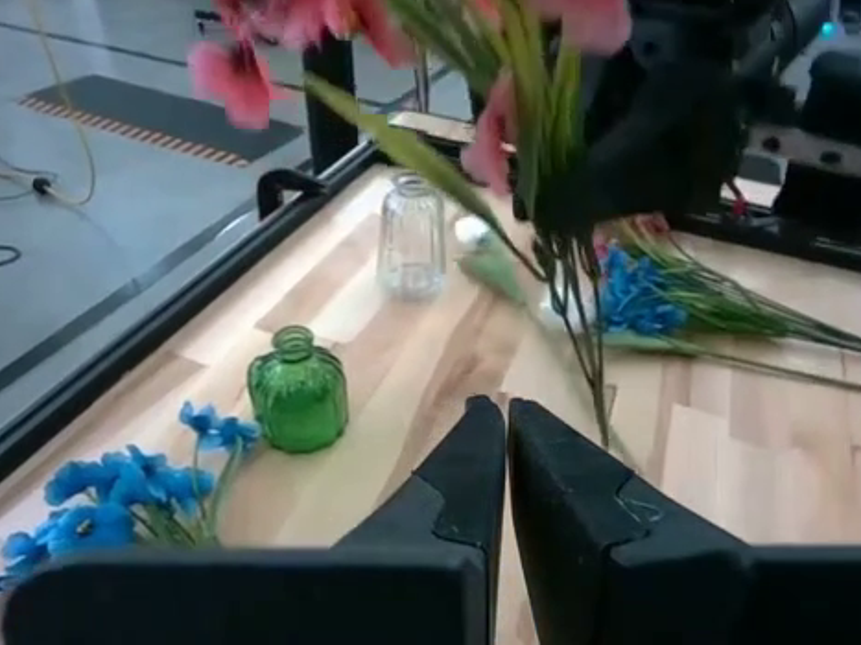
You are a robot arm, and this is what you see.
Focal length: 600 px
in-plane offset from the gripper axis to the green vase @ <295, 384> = 11.4 centimetres left / 12.0 centimetres down.
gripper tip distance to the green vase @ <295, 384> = 30.7 centimetres.
